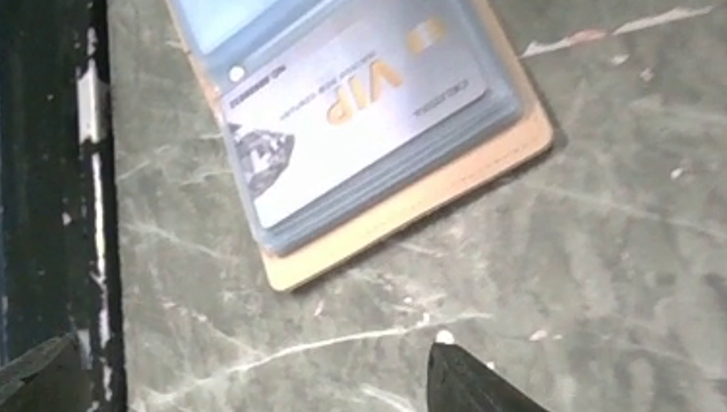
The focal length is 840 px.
* **camera-to-spot at pixel column 540, row 339 distance:** 25.0 cm
* **depth to the spot at pixel column 457, row 151:** 25.8 cm
* **depth of the spot at pixel column 151, row 149:** 32.6 cm
* **distance camera to the spot at pixel column 708, row 298:** 23.1 cm
* **the spot at pixel column 231, row 405 camera range:** 29.6 cm
* **which nearer the spot at pixel column 254, row 10 or the spot at pixel column 74, row 204:** the spot at pixel column 254, row 10
